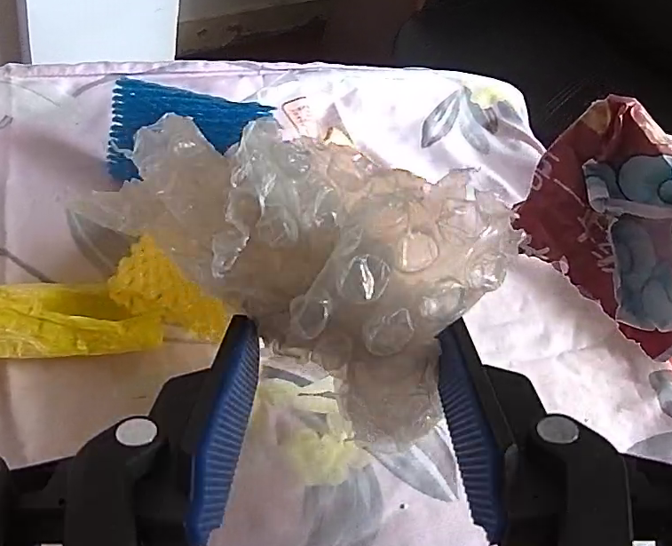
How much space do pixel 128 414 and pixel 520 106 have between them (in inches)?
13.48

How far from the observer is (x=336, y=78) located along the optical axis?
1.143ft

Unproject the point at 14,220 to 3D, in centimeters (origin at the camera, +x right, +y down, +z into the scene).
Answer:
(-16.2, -2.1, 24.2)

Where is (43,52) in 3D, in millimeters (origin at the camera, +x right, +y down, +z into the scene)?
(-463, -327, 717)

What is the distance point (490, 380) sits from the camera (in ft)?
0.311

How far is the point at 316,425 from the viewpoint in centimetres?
22.3

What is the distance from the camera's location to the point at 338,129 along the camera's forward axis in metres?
0.335

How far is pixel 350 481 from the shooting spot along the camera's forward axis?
211mm

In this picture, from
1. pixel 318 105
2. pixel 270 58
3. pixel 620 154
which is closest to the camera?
pixel 620 154

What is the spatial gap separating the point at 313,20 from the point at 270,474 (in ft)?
4.432

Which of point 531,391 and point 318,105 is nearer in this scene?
point 531,391

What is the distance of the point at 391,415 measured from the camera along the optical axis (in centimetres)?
12.2

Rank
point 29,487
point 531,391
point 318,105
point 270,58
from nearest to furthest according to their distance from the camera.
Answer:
point 29,487 < point 531,391 < point 318,105 < point 270,58

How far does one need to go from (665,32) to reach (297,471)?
106.7cm

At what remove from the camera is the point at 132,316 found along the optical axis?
200mm

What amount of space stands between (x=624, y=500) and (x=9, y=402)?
215mm

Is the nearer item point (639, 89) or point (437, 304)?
point (437, 304)

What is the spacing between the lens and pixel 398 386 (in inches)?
4.62

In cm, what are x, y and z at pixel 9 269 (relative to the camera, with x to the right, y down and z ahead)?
(-15.4, 0.3, 22.6)

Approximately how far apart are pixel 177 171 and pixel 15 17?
0.877 m

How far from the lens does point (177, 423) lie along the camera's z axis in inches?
3.42

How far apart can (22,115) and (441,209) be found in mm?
279

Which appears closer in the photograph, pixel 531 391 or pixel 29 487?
pixel 29 487
